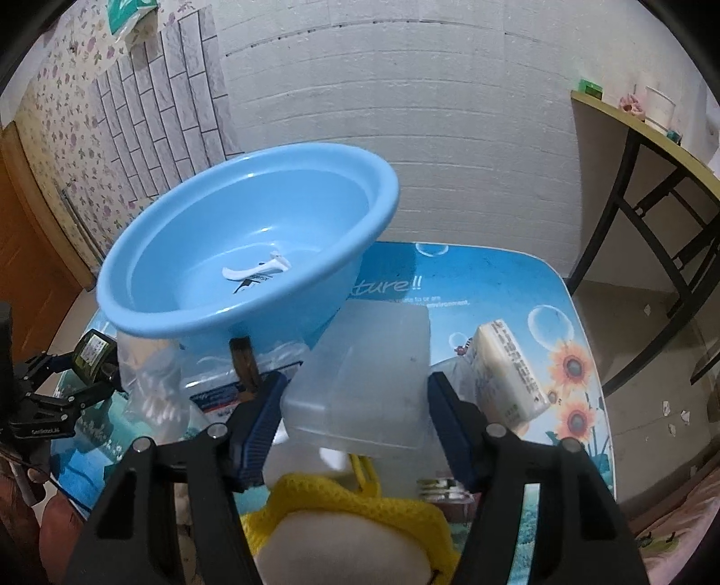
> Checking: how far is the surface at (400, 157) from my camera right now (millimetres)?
642
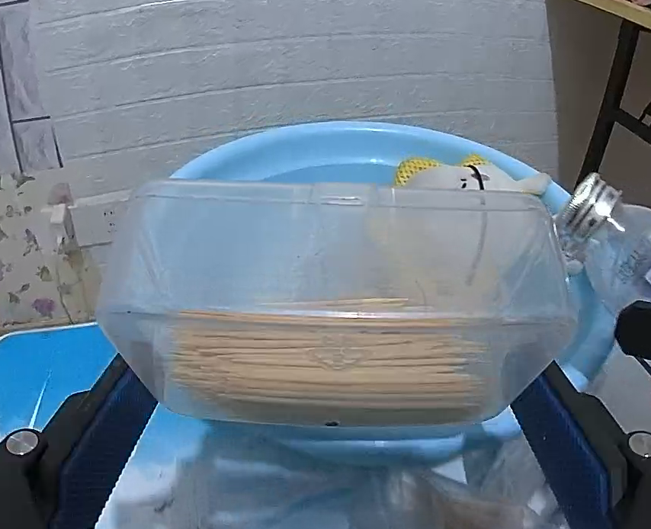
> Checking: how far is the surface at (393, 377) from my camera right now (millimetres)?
77
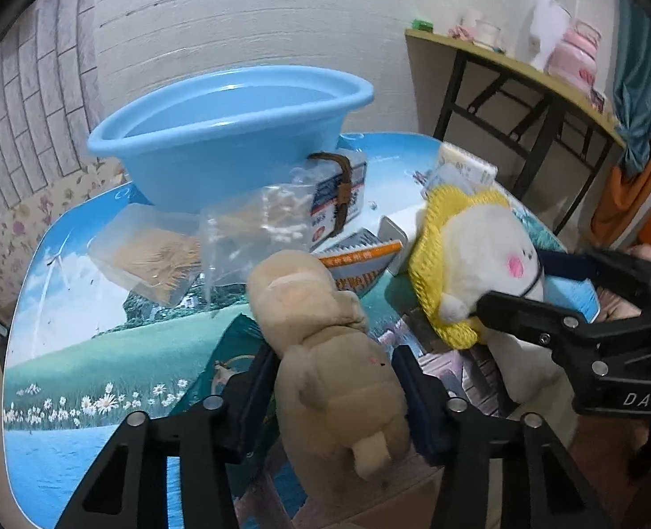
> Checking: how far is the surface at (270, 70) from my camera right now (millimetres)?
273
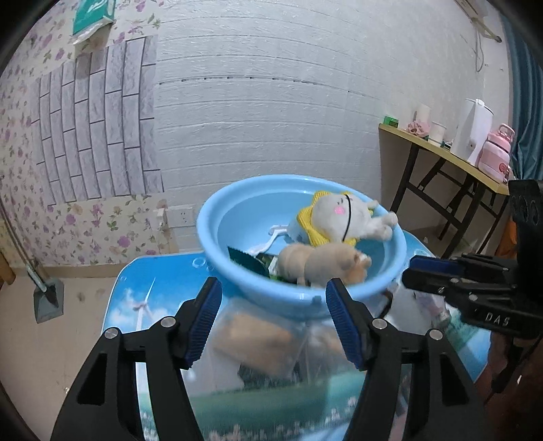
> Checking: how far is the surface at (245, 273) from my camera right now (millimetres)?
162
